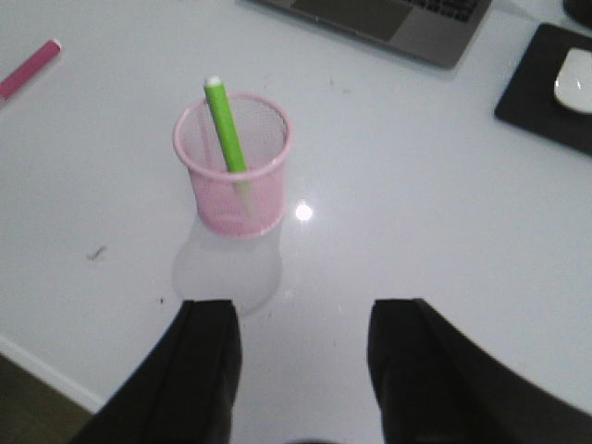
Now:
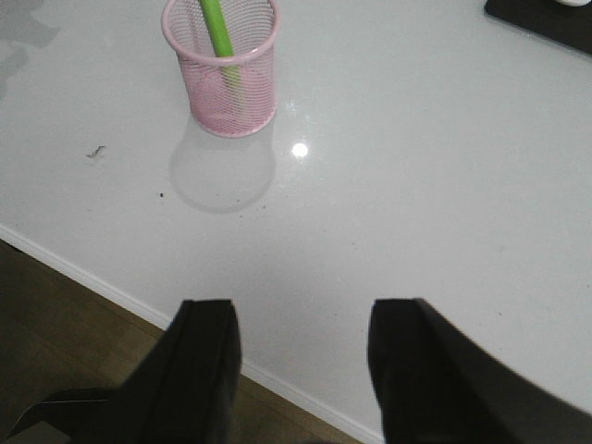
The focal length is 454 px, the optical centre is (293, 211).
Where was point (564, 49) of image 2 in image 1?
[577, 155]
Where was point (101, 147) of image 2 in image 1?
[102, 250]
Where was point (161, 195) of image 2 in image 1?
[161, 301]
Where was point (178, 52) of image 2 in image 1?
[189, 167]
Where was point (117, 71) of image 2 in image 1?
[125, 167]
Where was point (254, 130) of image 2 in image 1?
[262, 232]
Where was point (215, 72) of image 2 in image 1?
[225, 185]
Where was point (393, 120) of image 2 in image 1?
[404, 225]
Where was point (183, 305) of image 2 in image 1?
on the gripper
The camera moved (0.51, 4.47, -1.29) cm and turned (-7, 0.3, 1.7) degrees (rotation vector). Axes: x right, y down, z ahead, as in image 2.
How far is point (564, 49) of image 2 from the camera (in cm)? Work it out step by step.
In image 1: (577, 155)
Lens distortion: small
Without the rotation = (577, 155) rotated by (7, -0.3, -1.7) degrees = (578, 89)
Shift in y = 89 - 49 = 40 px
Pixels from centre = 89 - 211 = -122 px
Depth = (focal length * move down - pixels from centre * move ahead) / shift = (454 * 4.47 - (-122) * (-1.29)) / 40 = (2029.38 - 157.38) / 40 = 1872 / 40 = 46.8 cm
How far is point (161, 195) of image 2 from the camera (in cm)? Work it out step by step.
In image 1: (161, 301)
Lens distortion: small
Without the rotation = (161, 301) rotated by (7, -0.3, -1.7) degrees = (163, 248)
Shift in y = 248 - 195 = 53 px
Pixels from centre = 248 - 211 = 37 px
Depth = (focal length * move down - pixels from centre * move ahead) / shift = (454 * 4.47 - 37 * (-1.29)) / 53 = (2029.38 - (-47.73)) / 53 = 2077.11 / 53 = 39.2 cm
